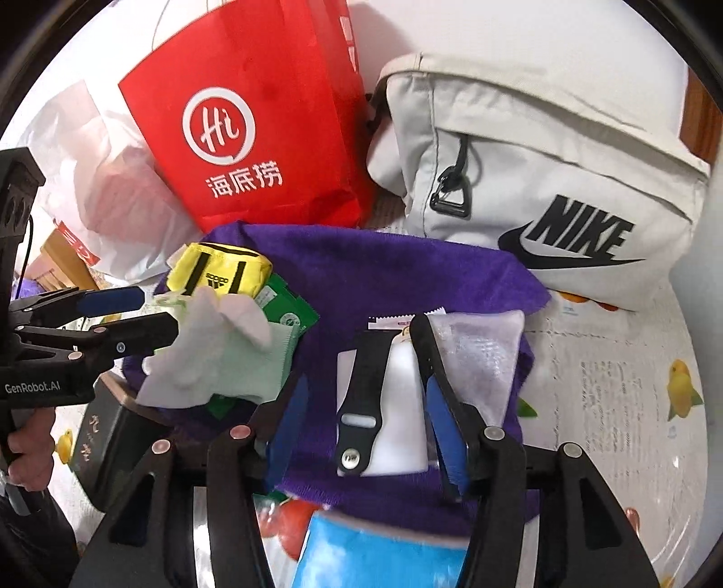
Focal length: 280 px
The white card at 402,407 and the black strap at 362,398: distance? Approx. 1.0 in
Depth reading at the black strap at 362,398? Approx. 6.2 in
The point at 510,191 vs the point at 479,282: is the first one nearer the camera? Yes
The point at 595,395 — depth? Approx. 6.2 in
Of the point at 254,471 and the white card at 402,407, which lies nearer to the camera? The point at 254,471
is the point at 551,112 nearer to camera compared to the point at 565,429 Yes
